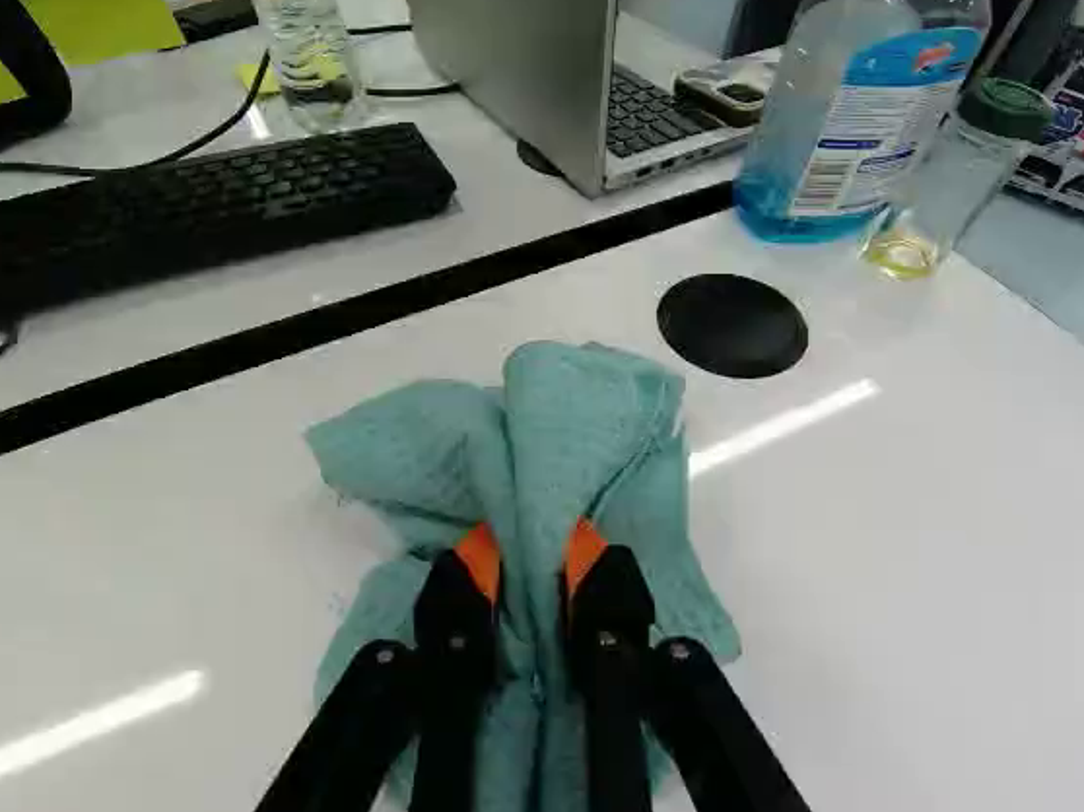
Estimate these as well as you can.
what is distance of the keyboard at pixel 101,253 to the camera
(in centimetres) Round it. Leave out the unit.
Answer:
27
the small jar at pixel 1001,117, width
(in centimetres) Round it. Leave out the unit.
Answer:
4
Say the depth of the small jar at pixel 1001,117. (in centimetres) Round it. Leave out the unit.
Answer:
23
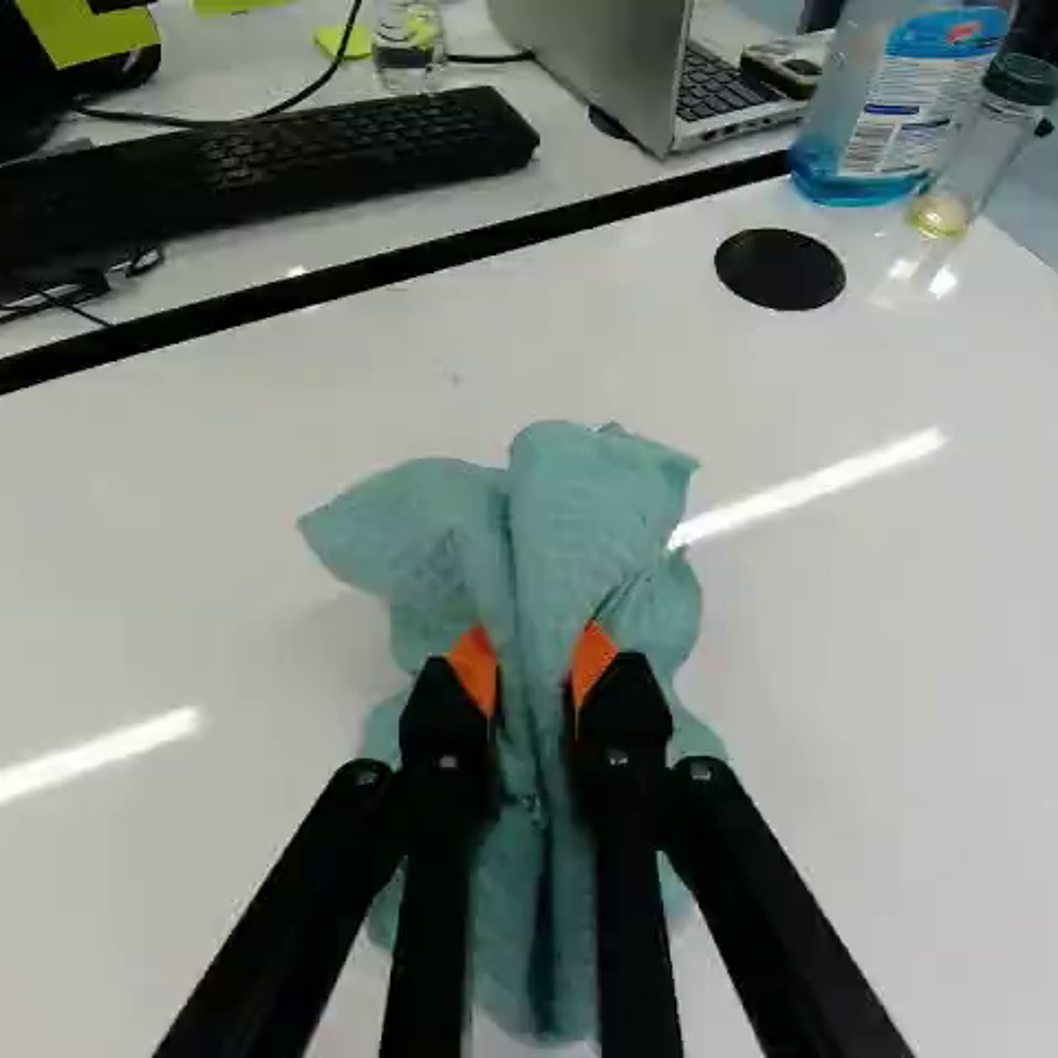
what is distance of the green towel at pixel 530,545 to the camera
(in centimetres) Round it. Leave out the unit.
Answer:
14
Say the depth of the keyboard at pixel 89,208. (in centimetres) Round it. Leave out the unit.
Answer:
35
